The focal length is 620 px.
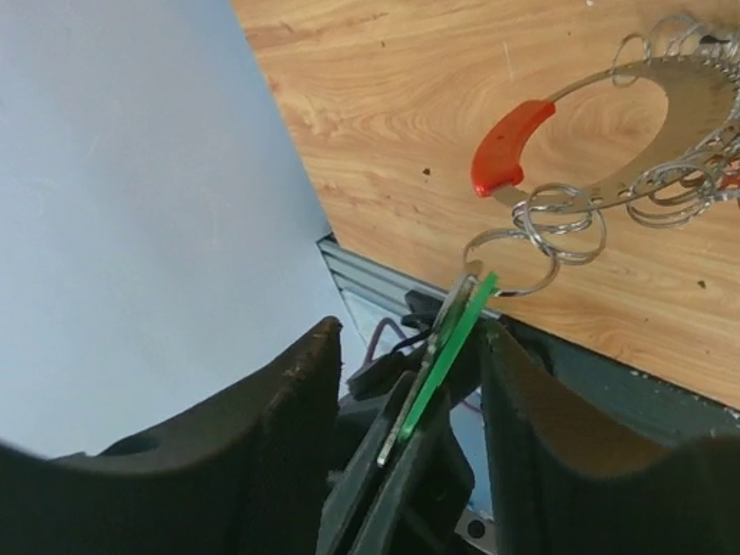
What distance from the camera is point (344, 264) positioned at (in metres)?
0.778

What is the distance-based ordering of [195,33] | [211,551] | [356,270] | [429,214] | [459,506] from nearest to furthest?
[211,551] < [459,506] < [429,214] < [195,33] < [356,270]

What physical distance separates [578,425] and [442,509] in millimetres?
136

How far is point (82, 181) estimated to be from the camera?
66.4cm

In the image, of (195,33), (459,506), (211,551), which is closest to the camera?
(211,551)

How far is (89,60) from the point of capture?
2.095 ft

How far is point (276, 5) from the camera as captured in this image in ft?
1.787

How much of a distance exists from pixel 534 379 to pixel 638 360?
1.074ft

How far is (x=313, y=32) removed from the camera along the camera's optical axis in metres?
0.514

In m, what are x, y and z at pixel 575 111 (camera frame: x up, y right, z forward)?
(0.089, 0.111, 0.318)

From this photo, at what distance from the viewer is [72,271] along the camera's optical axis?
2.236 ft

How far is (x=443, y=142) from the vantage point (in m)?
0.442

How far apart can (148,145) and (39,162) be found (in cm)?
10.3

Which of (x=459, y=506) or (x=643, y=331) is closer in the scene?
(x=459, y=506)

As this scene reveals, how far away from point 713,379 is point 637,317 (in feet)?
0.181

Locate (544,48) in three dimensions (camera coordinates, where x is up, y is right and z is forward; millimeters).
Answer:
(121, 92, 313)

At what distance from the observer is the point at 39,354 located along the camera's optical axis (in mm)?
685

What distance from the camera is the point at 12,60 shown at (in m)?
0.610

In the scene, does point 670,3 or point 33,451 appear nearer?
point 670,3

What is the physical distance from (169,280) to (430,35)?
463 mm

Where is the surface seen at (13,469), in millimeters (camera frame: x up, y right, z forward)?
(-12, -21, 40)

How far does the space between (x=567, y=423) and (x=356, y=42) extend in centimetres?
43.6
